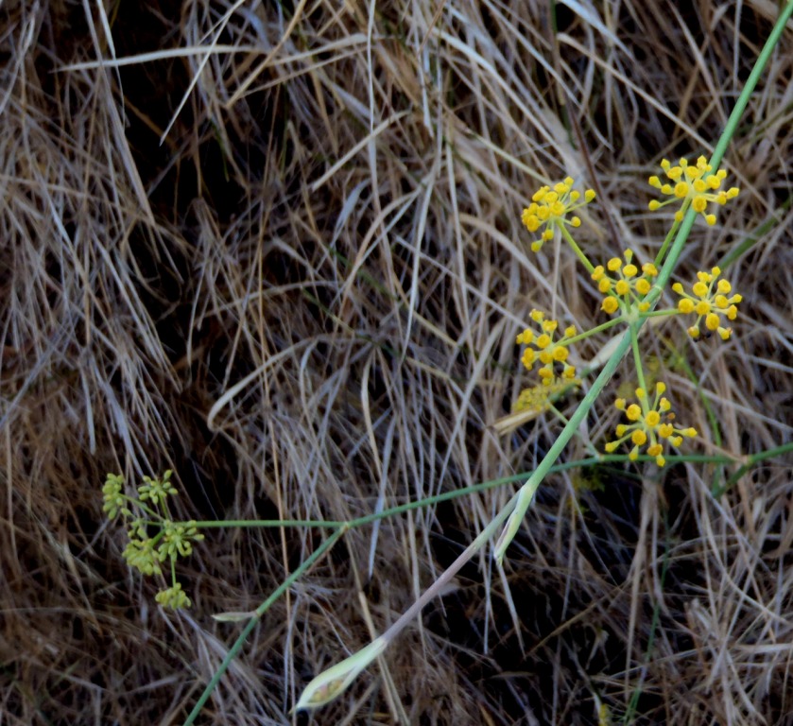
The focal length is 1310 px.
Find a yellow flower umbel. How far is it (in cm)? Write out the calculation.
Location: (692, 188)
Edges: (649, 182), (737, 194)
Apparent size = √((737 − 649)² + (194 − 182)²) = 89 px
Actual size ≈ 1.8 cm
Depth = focal length × actual size ÷ apparent size = 1310 × 1.8 ÷ 89 = 26.5 cm
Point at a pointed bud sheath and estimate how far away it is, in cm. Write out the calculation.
Location: (338, 677)
Edges: (292, 712), (387, 641)
Apparent size = √((387 − 292)² + (712 − 641)²) = 119 px
Actual size ≈ 2.2 cm
Depth = focal length × actual size ÷ apparent size = 1310 × 2.2 ÷ 119 = 24.2 cm
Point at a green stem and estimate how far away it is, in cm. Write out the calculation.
Location: (637, 358)
Edges: (631, 322), (646, 413)
Apparent size = √((646 − 631)² + (413 − 322)²) = 92 px
Actual size ≈ 1.8 cm
Depth = focal length × actual size ÷ apparent size = 1310 × 1.8 ÷ 92 = 25.6 cm
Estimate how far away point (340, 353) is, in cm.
38.8
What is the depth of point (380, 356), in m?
0.39
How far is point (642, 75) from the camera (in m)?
0.37
